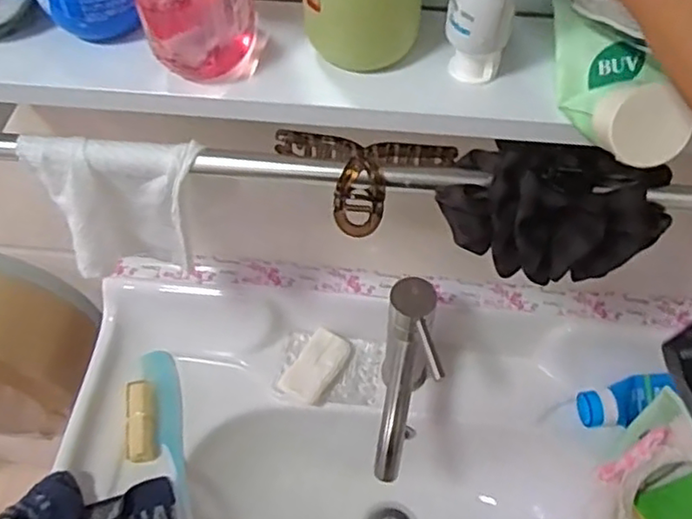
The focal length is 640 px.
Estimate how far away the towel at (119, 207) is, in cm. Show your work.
Endpoints: (17, 149), (199, 149)
Actual span ≈ 13.5 cm
Span in pixels = 199 - 17 = 182 px
Distance from the camera = focal length · actual span / span in pixels = 640 · 13.5 / 182 = 47.5 cm
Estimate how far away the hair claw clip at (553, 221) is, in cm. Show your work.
Endpoints: (435, 201), (671, 217)
Actual span ≈ 15.5 cm
Span in pixels = √((671 - 435)² + (217 - 201)²) = 237 px
Distance from the camera = focal length · actual span / span in pixels = 640 · 15.5 / 237 = 41.9 cm
